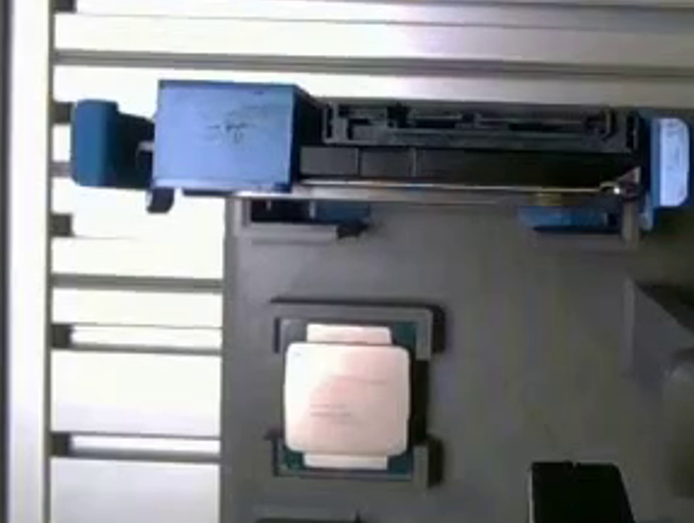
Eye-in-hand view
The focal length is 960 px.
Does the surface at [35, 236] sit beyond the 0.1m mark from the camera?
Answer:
yes
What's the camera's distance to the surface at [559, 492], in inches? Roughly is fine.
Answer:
5in
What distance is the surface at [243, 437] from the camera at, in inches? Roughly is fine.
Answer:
14in
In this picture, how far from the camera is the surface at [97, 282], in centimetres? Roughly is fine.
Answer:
37cm
